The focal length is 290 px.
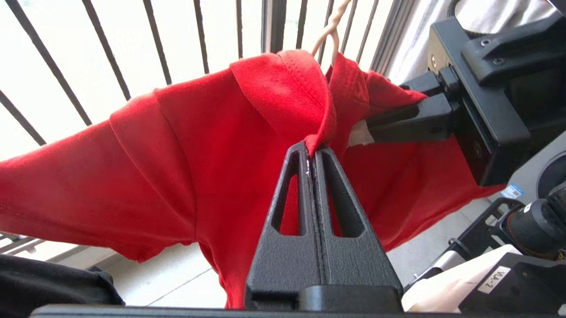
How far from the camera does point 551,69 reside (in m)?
0.171

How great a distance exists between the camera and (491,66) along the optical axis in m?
0.174

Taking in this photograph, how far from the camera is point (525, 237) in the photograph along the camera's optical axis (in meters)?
0.553

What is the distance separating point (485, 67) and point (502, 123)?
39 mm

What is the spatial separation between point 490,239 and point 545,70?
540 mm

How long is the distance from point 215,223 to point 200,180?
3.1 cm

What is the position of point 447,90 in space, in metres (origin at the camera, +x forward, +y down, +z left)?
(0.193, -0.049, -0.110)

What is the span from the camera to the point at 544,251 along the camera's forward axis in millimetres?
537

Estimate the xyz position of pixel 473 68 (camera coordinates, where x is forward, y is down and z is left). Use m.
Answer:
(0.182, -0.060, -0.121)

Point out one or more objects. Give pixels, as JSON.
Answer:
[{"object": "white neck label", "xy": [359, 134]}]

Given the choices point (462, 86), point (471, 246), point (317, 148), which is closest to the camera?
point (317, 148)

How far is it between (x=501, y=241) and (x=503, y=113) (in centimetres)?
57.1

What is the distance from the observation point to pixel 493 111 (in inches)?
6.57

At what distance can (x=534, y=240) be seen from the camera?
0.541m

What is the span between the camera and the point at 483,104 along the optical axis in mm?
171

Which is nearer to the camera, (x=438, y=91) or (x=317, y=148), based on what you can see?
(x=317, y=148)

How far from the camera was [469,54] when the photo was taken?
18.6 centimetres
